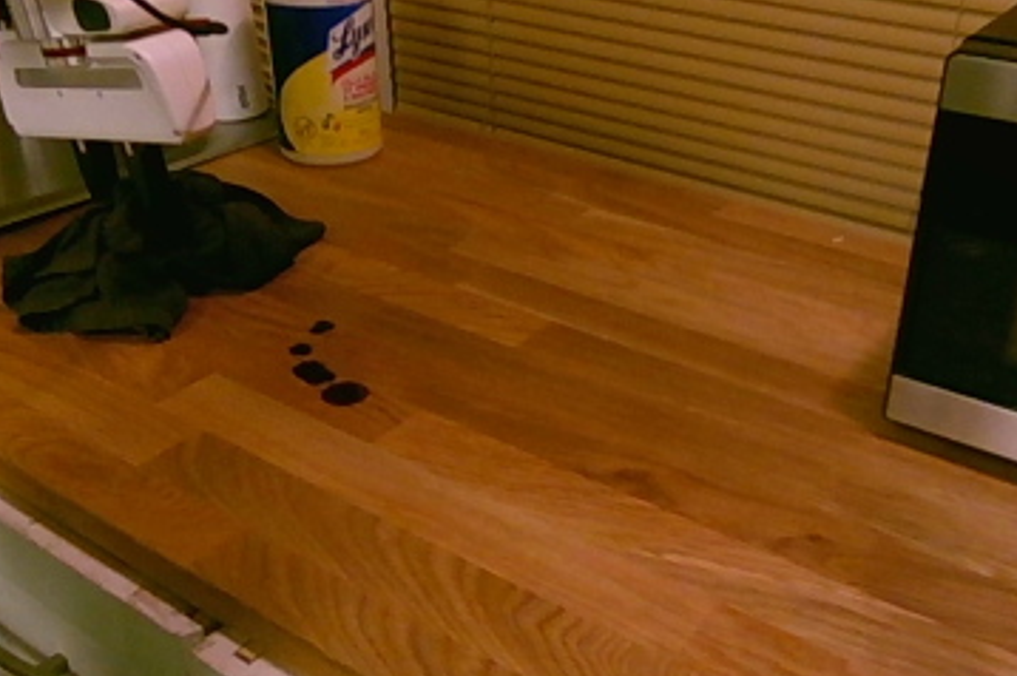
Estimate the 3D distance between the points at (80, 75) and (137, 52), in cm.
8.3
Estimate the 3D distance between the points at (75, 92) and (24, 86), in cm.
6.0
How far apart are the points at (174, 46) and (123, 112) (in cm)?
6.7
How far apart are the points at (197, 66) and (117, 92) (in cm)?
6.2
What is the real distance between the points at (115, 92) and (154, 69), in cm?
5.7
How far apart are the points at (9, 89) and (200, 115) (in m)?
0.185
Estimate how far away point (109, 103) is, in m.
0.802
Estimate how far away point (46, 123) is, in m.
0.851
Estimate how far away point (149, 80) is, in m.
0.764
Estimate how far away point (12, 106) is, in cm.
86.4
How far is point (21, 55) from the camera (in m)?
0.831
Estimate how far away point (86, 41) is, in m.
0.770
